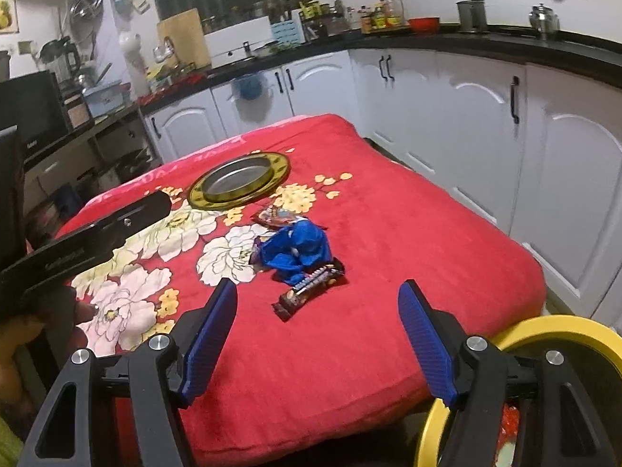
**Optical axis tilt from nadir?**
approx. 51 degrees

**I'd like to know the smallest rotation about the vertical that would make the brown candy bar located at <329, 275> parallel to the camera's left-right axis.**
approx. 34 degrees

